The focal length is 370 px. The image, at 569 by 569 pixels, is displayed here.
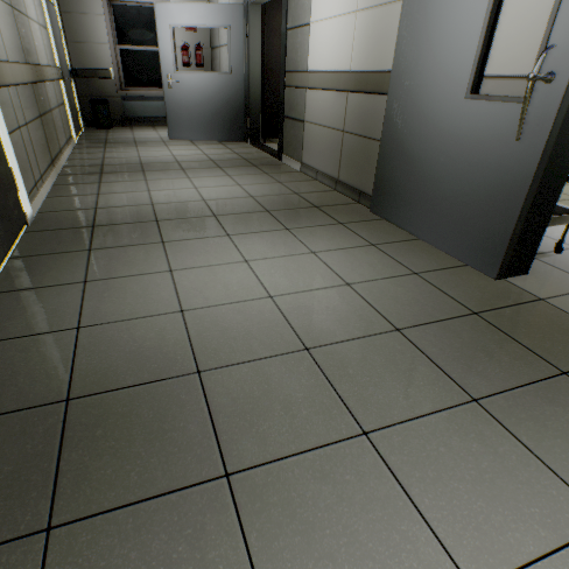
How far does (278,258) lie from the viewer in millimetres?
2598

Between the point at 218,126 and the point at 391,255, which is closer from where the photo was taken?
the point at 391,255

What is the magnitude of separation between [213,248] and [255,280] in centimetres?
57

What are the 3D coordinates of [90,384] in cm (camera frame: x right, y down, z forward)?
(-78, 40, 146)

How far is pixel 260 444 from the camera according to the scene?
1253mm

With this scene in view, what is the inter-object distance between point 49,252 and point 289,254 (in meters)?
1.67

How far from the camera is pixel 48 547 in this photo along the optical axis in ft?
3.08

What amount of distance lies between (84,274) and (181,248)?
67 cm

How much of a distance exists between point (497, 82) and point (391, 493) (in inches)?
94.1

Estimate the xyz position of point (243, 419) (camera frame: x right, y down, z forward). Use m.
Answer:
(-0.15, 0.49, 1.35)

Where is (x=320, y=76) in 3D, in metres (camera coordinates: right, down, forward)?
(0.38, -2.26, 4.17)

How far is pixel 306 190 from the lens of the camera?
4211mm

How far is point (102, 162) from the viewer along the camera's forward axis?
5.18 metres

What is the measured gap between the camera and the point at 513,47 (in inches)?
86.8

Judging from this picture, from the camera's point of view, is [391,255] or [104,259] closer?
[104,259]

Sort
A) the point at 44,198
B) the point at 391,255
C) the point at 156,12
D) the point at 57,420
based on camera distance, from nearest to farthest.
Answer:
the point at 57,420, the point at 391,255, the point at 44,198, the point at 156,12

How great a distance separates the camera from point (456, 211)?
2628 millimetres

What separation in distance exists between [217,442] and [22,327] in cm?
122

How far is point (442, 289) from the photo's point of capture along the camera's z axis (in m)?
2.29

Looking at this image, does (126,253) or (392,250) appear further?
(392,250)

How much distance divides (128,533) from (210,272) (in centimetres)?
158

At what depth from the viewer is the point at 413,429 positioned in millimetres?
1344

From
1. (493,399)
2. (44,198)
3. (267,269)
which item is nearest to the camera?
(493,399)
